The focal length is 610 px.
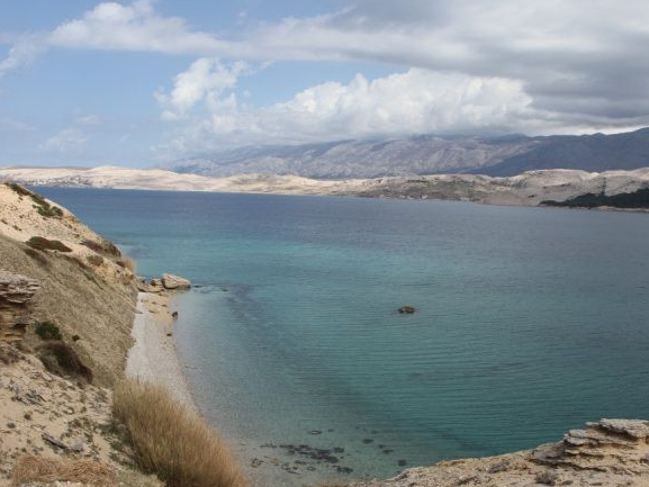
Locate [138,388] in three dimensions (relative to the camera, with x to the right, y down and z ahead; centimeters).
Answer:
(-628, 496, 2114)

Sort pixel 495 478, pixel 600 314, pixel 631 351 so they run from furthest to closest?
pixel 600 314 → pixel 631 351 → pixel 495 478

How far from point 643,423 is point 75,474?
53.9 ft

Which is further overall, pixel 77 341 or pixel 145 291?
pixel 145 291

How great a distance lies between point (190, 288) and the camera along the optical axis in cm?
6356

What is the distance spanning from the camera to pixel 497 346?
4091cm

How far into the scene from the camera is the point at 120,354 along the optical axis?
115 feet

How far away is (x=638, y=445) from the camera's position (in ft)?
58.7

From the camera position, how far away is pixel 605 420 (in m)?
19.1

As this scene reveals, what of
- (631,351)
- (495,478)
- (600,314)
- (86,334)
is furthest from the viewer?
(600,314)

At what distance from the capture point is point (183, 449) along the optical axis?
56.1 ft

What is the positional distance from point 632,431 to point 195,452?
13166 mm

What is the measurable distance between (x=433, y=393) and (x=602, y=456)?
14858mm

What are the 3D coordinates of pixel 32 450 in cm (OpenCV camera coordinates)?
(-809, 577, 1744)

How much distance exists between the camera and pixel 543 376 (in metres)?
34.7

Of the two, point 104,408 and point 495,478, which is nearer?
point 495,478

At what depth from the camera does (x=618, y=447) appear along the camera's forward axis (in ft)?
58.9

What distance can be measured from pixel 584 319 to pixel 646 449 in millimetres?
33605

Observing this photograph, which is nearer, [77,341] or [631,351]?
[77,341]

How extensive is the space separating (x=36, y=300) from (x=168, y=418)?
15.5m

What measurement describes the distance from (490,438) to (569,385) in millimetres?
8979

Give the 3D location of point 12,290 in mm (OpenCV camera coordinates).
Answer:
(-10942, 1689, 22337)

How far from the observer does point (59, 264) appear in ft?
133
